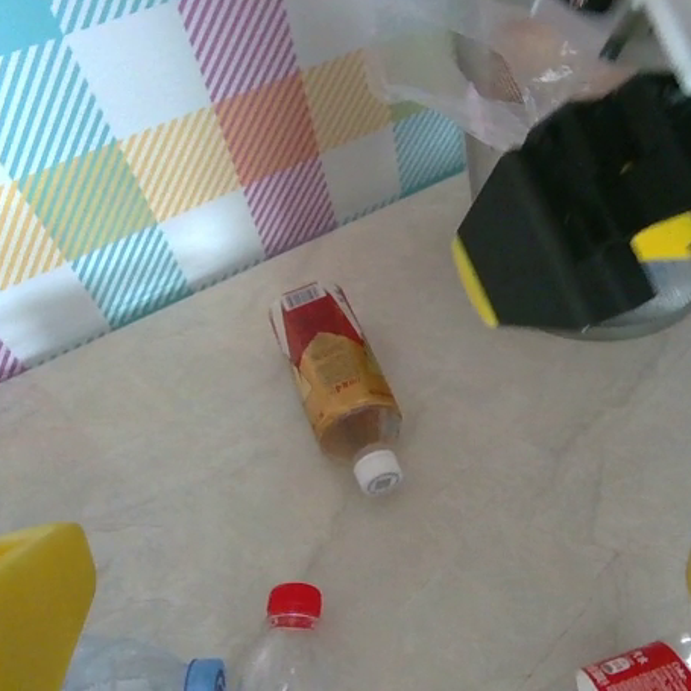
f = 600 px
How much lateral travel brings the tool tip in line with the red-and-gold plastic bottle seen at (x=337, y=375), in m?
left 0.034 m
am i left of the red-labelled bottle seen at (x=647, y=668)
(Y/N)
Y
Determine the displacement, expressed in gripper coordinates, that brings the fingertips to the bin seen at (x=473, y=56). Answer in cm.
right 5.4 cm, up 6.3 cm and forward 32.8 cm
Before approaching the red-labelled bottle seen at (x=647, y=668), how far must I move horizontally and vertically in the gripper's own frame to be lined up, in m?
right 0.129 m and down 0.206 m
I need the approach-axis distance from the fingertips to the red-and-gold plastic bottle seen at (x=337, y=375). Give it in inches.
around 12.0 in
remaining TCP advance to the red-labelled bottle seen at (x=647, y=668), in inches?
around 4.7 in
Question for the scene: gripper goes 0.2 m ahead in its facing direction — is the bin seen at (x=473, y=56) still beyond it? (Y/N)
Y
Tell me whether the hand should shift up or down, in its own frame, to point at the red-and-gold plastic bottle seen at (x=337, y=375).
down
